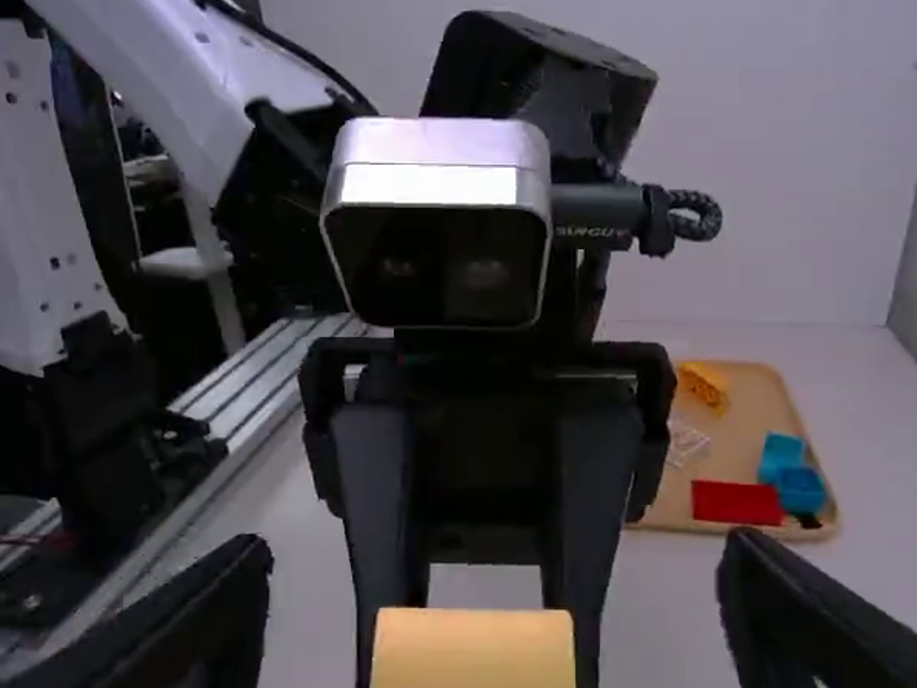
Estimate the sideways and vertical offset of the yellow block from the gripper's line of sight. Report lengths in cm.
left by 0.4 cm and down by 1.1 cm
